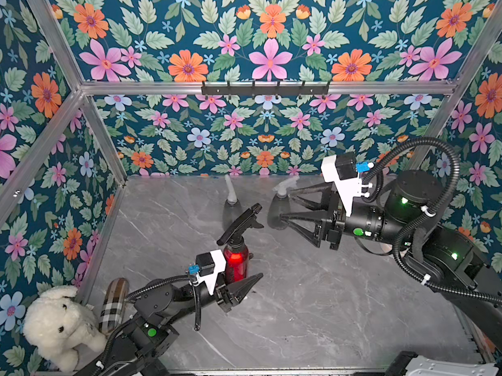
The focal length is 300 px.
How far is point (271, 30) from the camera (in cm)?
83.2
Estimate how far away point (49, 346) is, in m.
0.665
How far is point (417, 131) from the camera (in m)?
1.098
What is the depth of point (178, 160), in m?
1.202
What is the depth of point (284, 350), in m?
0.817
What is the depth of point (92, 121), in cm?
102.9
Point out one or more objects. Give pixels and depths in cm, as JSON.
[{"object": "plaid cylinder pouch", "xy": [112, 311], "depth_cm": 84.8}, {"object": "black hook rail", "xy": [228, 90], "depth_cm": 93.4}, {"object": "white plush dog", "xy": [57, 325], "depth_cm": 68.0}]
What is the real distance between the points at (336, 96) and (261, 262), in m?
0.606
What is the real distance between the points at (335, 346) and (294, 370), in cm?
13.1
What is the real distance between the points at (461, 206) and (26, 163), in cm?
125.8
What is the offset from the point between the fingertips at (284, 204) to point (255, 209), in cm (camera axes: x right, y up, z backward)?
-5.2, -0.8, 2.2
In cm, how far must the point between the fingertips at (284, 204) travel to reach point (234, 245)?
11.2
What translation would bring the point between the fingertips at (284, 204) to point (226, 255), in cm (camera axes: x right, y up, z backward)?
-10.2, -9.2, -1.7
